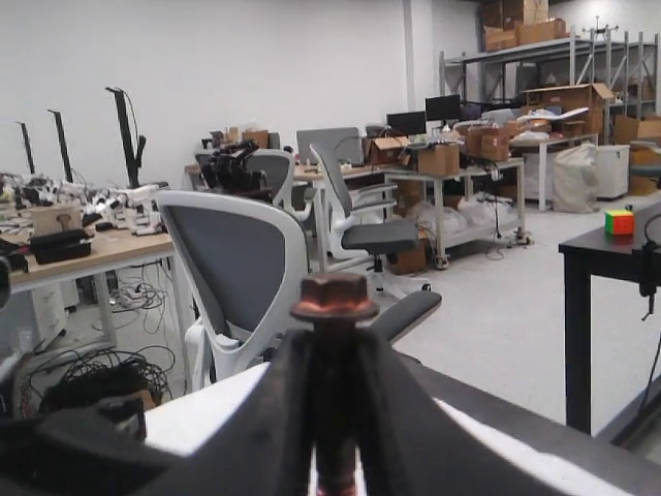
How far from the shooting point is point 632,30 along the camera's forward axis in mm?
5800

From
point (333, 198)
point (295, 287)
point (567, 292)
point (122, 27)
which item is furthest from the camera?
point (122, 27)

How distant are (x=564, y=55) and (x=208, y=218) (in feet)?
19.744

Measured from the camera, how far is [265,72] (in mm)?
5065

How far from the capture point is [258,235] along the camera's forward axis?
1057 millimetres

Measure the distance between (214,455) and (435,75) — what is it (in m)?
6.589

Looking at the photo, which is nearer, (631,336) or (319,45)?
(631,336)

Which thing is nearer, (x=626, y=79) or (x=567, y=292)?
(x=567, y=292)

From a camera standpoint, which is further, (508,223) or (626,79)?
(626,79)

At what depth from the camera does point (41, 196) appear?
9.442 feet

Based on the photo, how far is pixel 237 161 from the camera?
2169mm

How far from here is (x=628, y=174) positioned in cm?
495.0

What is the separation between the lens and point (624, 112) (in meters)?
5.732

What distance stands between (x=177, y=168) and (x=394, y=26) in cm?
300.5

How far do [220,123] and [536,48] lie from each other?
3740mm

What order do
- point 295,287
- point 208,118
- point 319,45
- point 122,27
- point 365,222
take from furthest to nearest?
point 319,45 → point 208,118 → point 122,27 → point 365,222 → point 295,287

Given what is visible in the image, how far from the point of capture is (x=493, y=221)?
12.447 ft

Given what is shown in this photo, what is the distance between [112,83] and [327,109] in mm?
2193

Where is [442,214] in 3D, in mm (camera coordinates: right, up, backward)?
(778, 67, -3525)

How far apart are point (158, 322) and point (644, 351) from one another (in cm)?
243.4

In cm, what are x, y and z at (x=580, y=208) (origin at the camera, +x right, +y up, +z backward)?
(234.0, 14.8, -477.2)

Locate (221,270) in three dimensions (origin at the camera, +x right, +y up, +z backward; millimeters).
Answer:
(-269, -114, -1246)

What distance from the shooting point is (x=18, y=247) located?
1.667 metres
